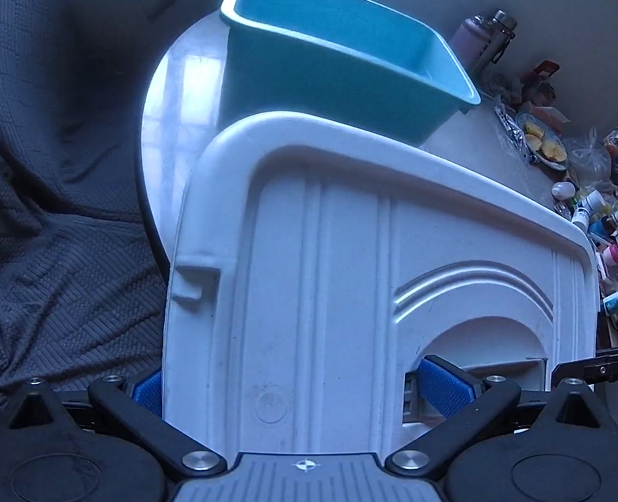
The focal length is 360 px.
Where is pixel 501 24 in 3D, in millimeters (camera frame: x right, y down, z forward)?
(503, -607, 704)

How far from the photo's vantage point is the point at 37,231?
0.588 m

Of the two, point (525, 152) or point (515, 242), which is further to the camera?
point (525, 152)

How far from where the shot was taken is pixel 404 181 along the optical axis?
0.137 m

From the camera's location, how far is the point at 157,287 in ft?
2.109

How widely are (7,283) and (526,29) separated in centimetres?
139.4

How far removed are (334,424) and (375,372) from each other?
0.95 inches

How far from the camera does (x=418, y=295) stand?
0.446 ft

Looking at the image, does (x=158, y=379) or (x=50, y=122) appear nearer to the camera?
(x=158, y=379)

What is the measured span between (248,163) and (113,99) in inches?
39.14

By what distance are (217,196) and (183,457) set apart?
7.5 cm

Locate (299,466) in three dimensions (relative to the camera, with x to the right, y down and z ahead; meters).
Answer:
(-0.002, 0.041, 0.060)

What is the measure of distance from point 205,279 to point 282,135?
55 mm

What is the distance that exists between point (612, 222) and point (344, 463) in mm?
1061

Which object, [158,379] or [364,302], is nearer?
[158,379]

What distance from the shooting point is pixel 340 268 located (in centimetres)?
12.5

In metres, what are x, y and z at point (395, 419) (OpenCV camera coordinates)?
(0.033, 0.063, 0.122)

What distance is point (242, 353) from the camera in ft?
0.353

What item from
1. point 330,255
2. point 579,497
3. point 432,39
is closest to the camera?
point 579,497

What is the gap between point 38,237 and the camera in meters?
0.585

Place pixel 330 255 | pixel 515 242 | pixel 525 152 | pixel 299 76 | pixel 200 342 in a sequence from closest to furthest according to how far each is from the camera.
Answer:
pixel 200 342 < pixel 330 255 < pixel 515 242 < pixel 299 76 < pixel 525 152

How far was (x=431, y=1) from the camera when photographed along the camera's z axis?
0.720 meters

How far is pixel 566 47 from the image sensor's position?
72.6 centimetres
